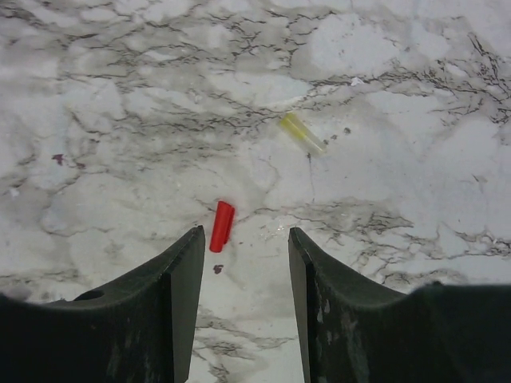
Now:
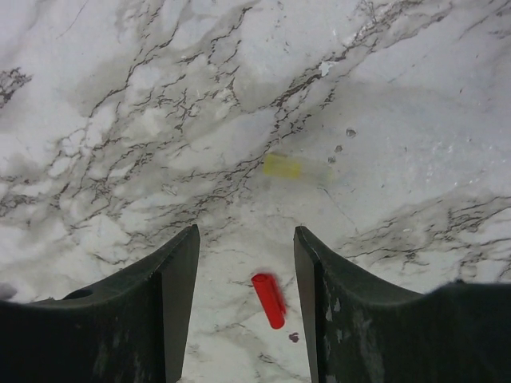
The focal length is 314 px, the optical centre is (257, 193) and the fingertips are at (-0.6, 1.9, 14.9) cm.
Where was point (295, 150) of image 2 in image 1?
[307, 122]
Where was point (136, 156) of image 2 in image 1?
[183, 53]
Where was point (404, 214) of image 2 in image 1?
[347, 203]
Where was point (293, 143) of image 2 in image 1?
[308, 116]
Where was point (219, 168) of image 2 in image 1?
[246, 103]
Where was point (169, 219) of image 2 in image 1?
[175, 120]
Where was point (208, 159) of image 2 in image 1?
[242, 92]
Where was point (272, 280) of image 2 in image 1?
[233, 212]
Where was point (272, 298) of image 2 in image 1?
[224, 227]
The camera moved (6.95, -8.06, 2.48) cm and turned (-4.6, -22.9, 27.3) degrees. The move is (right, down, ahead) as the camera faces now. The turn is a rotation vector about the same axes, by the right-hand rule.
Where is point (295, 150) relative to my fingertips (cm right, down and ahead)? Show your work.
In image 1: (307, 122)
Lens distortion: small
With the camera's turn undone = (307, 122) rotated by (4.6, 22.9, -27.3) degrees = (396, 34)
Shift in y = 34 − 150 = -116 px
Pixels from centre = 34 − 193 = -159 px
Depth = (focal length × move down − pixels from centre × move ahead) / shift = (314 × (-8.06) − (-159) × 2.48) / (-116) = (-2530.84 − (-394.32)) / (-116) = -2136.52 / (-116) = 18.4 cm
Right of the camera = (x − centre x) × depth / focal length = (295 − 257) × 18.4 / 314 = 2.2 cm
Down from the camera = (y − centre y) × depth / focal length = (150 − 193) × 18.4 / 314 = -2.5 cm
Offset = (right, down, depth) − fingertips = (2.2, -2.5, 18.4) − (-0.6, 1.9, 14.9) = (2.8, -4.4, 3.5) cm
Is that point where the fingertips would close? no
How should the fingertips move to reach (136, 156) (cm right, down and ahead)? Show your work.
In image 1: (183, 53)
Lens distortion: small
With the camera's turn undone = (183, 53) rotated by (4.6, 22.9, -27.3) degrees = (244, 51)
Shift in x = 244 − 136 = 108 px
Pixels from centre = 244 − 257 = -13 px
Depth = (focal length × move right − pixels from centre × move ahead) / shift = (314 × 6.95 − (-13) × 2.48) / 108 = (2182.3 − (-32.24)) / 108 = 2214.54 / 108 = 20.5 cm
Right of the camera = (x − centre x) × depth / focal length = (136 − 257) × 20.5 / 314 = -7.9 cm
Down from the camera = (y − centre y) × depth / focal length = (156 − 193) × 20.5 / 314 = -2.4 cm
Offset = (right, down, depth) − fingertips = (-7.9, -2.4, 20.5) − (-0.6, 1.9, 14.9) = (-7.3, -4.3, 5.6) cm
Is that point where the fingertips would close? no
